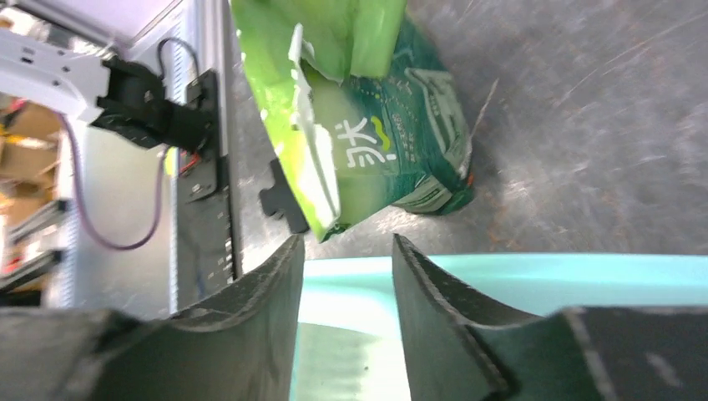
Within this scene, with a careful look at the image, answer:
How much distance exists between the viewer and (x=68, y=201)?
0.77 metres

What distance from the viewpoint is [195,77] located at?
57.0 centimetres

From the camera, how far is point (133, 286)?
0.57 metres

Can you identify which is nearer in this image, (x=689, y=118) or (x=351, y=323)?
(x=351, y=323)

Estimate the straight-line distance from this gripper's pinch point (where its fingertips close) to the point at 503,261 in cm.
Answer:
9.7

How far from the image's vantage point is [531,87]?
0.963 ft

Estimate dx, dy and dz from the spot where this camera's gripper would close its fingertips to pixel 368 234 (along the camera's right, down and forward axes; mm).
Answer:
(18, 15, 205)

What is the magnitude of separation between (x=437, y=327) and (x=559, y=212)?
9.33 inches

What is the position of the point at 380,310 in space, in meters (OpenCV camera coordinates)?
(0.014, 0.055, 0.182)

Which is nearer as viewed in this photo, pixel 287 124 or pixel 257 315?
pixel 257 315

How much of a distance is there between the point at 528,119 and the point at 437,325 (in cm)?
26.6

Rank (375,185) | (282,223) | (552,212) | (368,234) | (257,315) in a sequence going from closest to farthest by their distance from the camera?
1. (257,315)
2. (375,185)
3. (552,212)
4. (368,234)
5. (282,223)

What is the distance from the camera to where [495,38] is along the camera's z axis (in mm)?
317

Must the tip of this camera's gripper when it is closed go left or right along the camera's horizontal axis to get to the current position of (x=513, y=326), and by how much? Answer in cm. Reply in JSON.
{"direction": "right", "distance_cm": 2.1}

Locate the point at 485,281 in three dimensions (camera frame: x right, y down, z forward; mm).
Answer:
(69, 42, 187)

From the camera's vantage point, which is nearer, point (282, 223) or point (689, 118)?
point (689, 118)

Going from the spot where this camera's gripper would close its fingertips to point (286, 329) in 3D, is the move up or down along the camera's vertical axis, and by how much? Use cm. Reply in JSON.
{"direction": "down", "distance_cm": 2.2}

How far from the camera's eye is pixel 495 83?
310 millimetres

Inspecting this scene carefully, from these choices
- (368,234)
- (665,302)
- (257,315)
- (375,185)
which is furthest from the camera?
(368,234)

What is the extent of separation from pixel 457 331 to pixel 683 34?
309 mm

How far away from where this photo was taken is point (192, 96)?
55.3 cm

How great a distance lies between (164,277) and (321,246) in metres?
0.29

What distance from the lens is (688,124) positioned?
0.772 ft

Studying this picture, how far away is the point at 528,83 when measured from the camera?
296mm

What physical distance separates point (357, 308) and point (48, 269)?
0.86m

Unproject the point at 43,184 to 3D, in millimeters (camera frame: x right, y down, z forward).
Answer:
(-2310, -128, 2665)

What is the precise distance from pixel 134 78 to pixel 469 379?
48.4 cm
